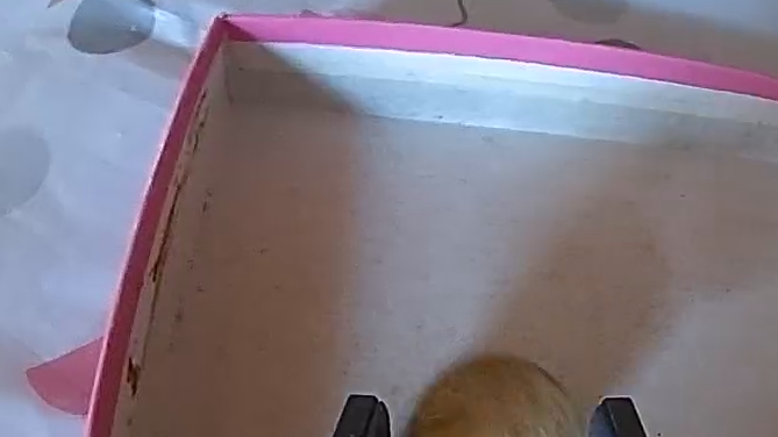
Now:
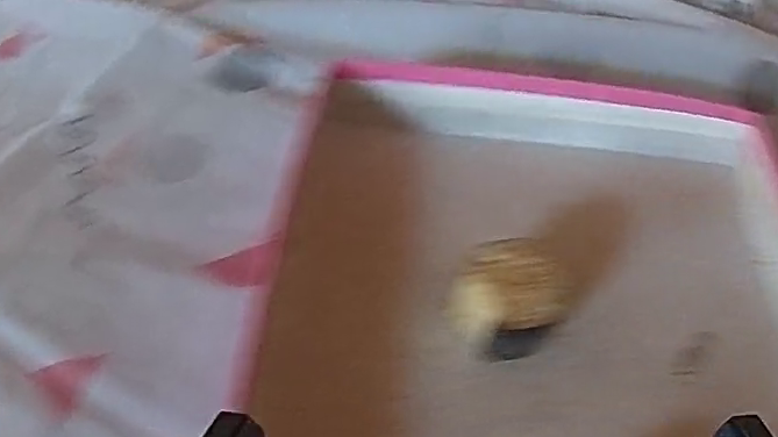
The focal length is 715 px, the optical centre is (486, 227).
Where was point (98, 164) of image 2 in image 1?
out of view
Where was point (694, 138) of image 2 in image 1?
[773, 135]
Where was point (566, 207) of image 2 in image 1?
[588, 255]
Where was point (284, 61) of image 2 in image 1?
[167, 2]
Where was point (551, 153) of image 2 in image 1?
[564, 155]
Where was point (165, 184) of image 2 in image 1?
out of view
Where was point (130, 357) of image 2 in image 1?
out of view
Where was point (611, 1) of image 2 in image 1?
out of view
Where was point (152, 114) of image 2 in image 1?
out of view
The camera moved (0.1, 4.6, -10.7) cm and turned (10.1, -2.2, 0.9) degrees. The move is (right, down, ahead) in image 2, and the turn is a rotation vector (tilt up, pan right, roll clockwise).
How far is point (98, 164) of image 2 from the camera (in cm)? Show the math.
Match in image 1: out of view, so can't triangulate
Depth by eye ≈ 26.8 cm
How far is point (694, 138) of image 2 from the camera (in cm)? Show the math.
Match in image 1: (773, 135)
Lens distortion: too large to triangulate
Depth by eye ≈ 30.6 cm
